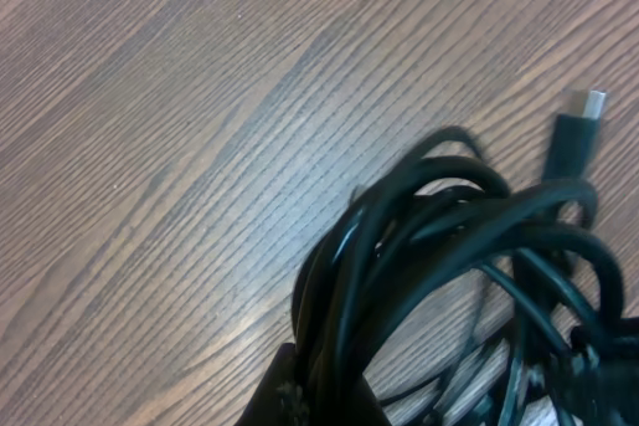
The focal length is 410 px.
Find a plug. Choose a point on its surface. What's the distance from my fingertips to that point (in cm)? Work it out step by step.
Where the fingertips would meet: at (319, 367), depth: about 9.5 cm
Plug: at (580, 122), depth: about 28.4 cm
Forward = object depth - fingertip depth = 28.4 - 9.5 = 18.9 cm
Right of the fingertips: about 18.3 cm
Down from the fingertips: about -10.6 cm
Total distance = sqrt(forward^2 + right^2 + down^2) = sqrt(18.9^2 + 18.3^2 + (-10.6)^2) = 28.4 cm
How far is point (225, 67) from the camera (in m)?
0.298
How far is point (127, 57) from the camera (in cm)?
30.2
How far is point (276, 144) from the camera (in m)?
0.291
